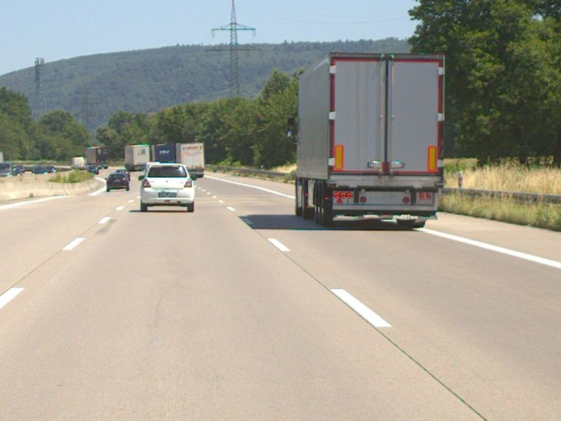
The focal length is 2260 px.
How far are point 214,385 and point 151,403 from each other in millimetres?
1222

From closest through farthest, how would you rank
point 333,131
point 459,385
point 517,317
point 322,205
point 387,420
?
point 387,420 → point 459,385 → point 517,317 → point 333,131 → point 322,205

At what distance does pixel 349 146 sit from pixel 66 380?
112ft

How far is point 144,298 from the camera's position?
24.7m

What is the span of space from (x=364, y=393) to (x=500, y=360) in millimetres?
2923

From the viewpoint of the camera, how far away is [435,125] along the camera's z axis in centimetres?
4976

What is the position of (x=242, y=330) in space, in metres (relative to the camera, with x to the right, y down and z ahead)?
(-0.34, 1.06, 20.13)

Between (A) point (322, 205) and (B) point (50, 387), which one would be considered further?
(A) point (322, 205)

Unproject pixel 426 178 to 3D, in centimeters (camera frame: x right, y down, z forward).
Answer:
(322, -70, 4976)

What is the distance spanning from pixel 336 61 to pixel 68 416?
138 feet

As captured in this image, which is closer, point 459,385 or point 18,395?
point 18,395

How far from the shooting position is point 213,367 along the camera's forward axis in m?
16.5

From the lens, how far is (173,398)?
47.5ft

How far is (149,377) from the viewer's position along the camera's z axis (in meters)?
15.8

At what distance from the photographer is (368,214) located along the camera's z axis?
163ft

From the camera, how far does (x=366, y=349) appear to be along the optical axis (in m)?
18.3

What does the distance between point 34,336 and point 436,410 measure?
20.6 ft

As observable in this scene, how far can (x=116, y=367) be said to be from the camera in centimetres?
1638

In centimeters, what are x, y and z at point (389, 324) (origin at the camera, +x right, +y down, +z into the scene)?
(101, 105, 2105)

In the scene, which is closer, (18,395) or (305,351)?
(18,395)

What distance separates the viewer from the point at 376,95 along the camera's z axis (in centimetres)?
4970

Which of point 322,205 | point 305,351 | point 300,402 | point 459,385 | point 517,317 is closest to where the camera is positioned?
point 300,402

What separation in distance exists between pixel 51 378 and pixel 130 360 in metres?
1.48
